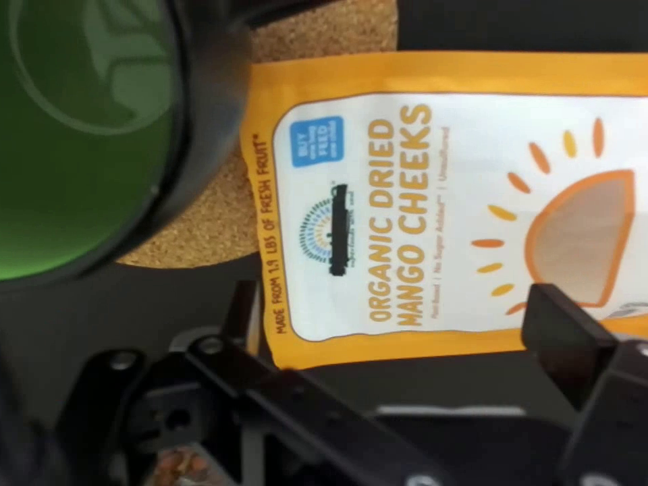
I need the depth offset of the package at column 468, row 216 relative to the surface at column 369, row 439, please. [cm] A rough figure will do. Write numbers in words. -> Twelve centimetres.
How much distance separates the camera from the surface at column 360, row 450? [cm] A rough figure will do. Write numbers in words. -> Eight centimetres.
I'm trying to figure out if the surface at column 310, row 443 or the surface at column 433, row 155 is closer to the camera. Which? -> The surface at column 310, row 443.
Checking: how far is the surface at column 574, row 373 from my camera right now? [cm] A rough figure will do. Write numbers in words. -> Fourteen centimetres.
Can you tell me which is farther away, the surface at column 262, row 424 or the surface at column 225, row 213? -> The surface at column 225, row 213.
